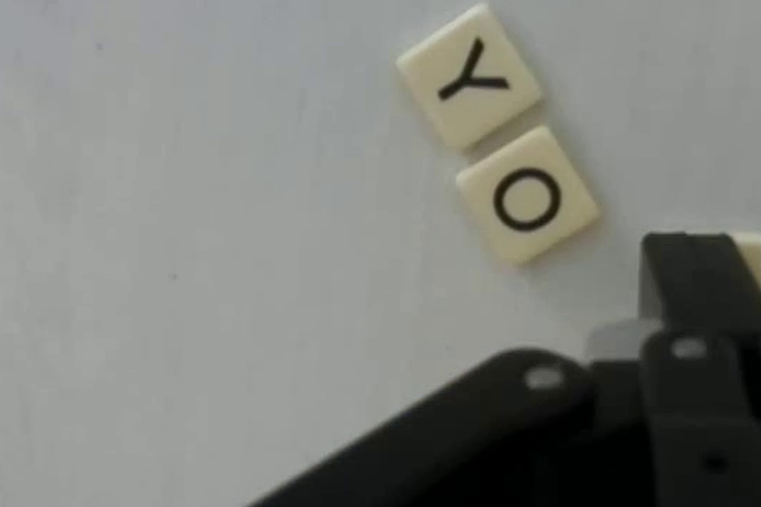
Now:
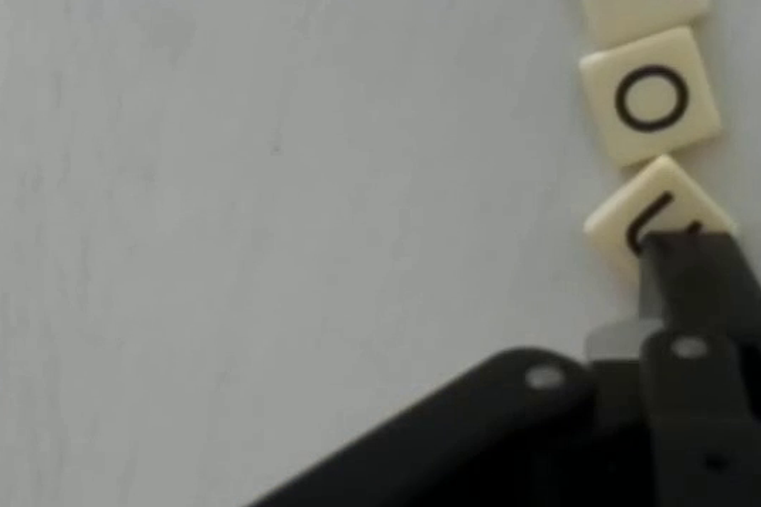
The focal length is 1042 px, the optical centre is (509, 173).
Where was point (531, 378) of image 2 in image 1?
on the gripper
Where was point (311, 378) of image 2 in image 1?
out of view
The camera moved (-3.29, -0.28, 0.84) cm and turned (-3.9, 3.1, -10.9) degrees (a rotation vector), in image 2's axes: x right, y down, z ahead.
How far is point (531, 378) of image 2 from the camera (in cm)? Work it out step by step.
Match in image 1: it moves with the camera, so can't triangulate
Estimated depth: about 11.9 cm
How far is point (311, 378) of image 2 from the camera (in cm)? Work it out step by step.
Match in image 1: out of view, so can't triangulate
Estimated depth: about 18.9 cm
